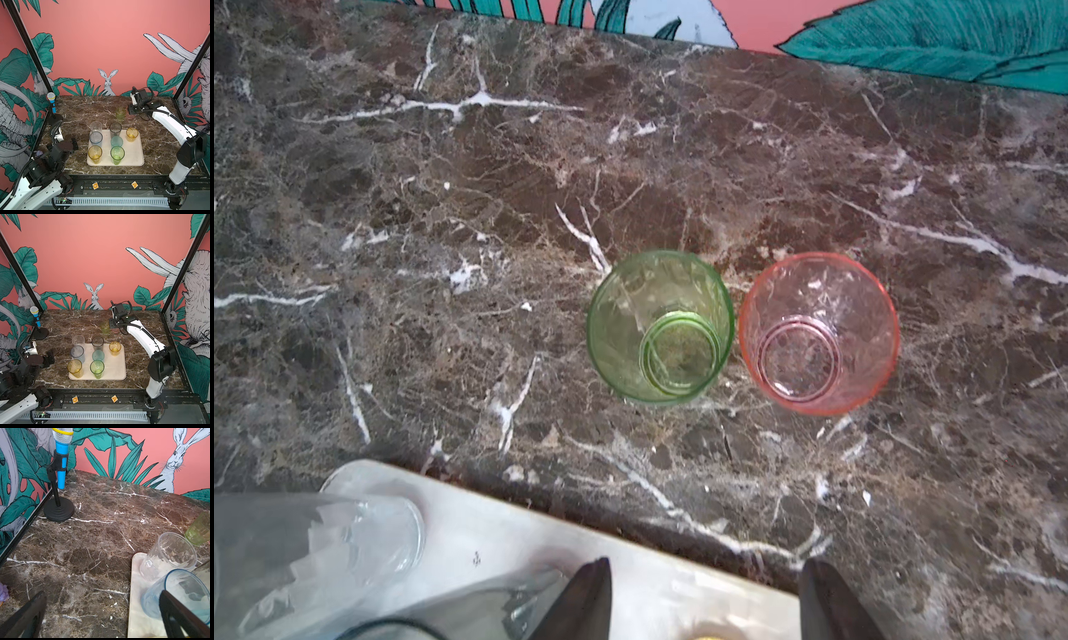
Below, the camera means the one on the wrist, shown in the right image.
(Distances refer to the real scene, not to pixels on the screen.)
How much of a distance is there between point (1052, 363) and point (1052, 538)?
4.29 inches

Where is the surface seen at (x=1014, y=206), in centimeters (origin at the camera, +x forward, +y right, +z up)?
(28.9, 28.3, 8.1)

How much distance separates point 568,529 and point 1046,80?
1.622 ft

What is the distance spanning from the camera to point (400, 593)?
0.323 m

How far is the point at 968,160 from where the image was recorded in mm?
306

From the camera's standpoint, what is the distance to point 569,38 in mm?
424

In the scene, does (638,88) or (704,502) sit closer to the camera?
(704,502)

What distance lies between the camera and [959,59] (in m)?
0.326

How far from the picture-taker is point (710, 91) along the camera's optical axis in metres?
0.376

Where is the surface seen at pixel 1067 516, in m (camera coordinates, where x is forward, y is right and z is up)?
(0.232, 0.277, -0.119)

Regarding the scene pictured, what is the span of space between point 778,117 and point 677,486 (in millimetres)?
291

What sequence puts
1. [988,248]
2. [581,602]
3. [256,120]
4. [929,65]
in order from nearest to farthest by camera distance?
[581,602]
[988,248]
[929,65]
[256,120]

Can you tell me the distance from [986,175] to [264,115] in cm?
65.8

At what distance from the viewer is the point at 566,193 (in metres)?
0.382

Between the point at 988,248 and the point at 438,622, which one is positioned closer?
the point at 438,622

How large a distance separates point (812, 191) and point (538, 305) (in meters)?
0.237

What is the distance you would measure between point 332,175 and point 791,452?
466mm

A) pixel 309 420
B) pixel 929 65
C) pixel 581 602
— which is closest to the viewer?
pixel 581 602

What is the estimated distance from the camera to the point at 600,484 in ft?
1.020

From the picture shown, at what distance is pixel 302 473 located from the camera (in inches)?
14.57

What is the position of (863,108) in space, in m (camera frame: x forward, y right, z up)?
(0.338, 0.185, 0.164)

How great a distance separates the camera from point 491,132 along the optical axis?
0.416 m

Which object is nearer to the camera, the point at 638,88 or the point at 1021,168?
the point at 1021,168
